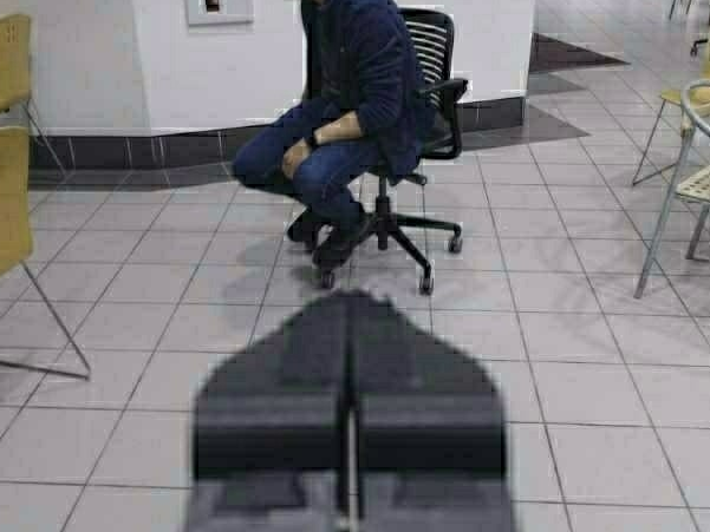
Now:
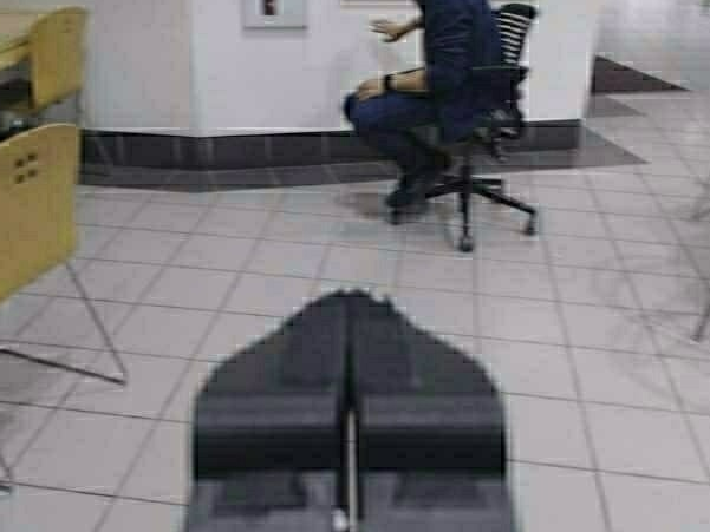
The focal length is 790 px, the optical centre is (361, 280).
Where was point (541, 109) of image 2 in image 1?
[484, 92]
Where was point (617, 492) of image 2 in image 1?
[565, 443]
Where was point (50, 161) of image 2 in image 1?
[2, 162]
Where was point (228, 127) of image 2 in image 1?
[178, 126]
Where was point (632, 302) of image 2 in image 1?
[576, 266]
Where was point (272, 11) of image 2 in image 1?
[215, 7]
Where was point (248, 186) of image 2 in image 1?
[202, 182]
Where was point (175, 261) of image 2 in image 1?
[133, 258]
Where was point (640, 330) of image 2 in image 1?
[584, 292]
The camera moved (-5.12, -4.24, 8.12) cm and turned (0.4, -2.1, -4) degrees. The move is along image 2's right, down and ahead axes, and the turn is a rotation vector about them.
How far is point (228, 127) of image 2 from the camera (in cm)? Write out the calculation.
Same point in image 1: (178, 126)
Lens distortion: small
Corrected for the turn = (178, 126) rotated by (-0.4, 2.1, 4) degrees = (219, 122)
Shift in x = 219 - 228 = -9 px, too small to triangulate
Depth ≈ 335.9 cm
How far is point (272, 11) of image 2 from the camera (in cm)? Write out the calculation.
Same point in image 1: (215, 7)
Lens distortion: small
Corrected for the turn = (215, 7) rotated by (-0.4, 2.1, 4) degrees = (264, 6)
Shift in x = 264 - 272 = -8 px, too small to triangulate
Depth ≈ 317.4 cm
